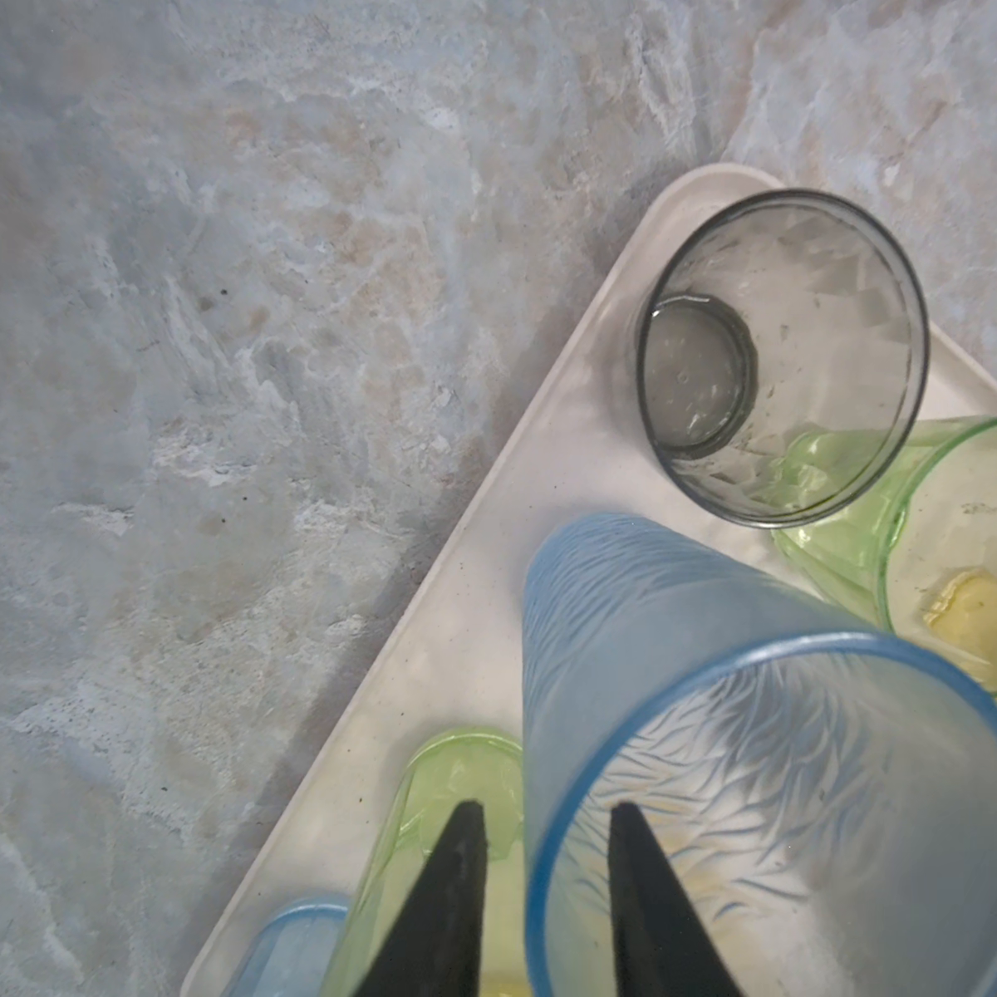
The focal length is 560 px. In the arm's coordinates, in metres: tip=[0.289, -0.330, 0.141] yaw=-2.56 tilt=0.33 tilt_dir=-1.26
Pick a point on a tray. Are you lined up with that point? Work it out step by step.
Tray: at (573, 465)
Spot straight below the gripper: (554, 823)
Error right in the image ≈ 0.019 m
Error up in the image ≈ 0.046 m
Image right, in the arm's axes = (cos(yaw), sin(yaw)) = (cos(-2.56), sin(-2.56)) = (-0.836, -0.549)
Image up, in the arm's axes = (-sin(yaw), cos(yaw)) = (0.549, -0.836)
Move = error right × image right + error up × image up = 0.019 × (-0.836, -0.549) + 0.046 × (0.549, -0.836) = (0.009, -0.049) m
New position = tip + move = (0.289, -0.330) + (0.009, -0.049) = (0.298, -0.379) m
Distance to move = √(0.009² + (-0.049)²) = 0.050 m
Lined up (within 0.02 m)? 0.050 ≥ 0.02, so no
